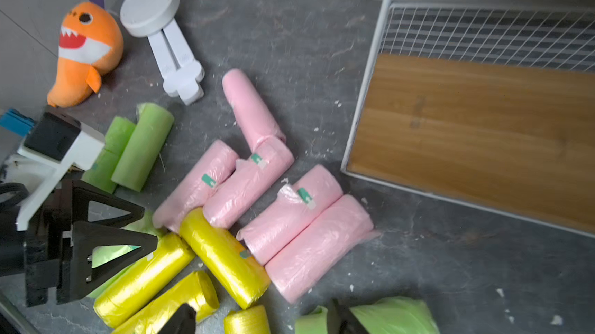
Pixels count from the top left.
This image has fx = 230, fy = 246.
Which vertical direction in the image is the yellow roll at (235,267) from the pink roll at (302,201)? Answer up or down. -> down
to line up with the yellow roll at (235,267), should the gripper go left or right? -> left
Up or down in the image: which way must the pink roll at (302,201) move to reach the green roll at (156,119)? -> up
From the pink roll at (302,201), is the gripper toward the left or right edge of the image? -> left
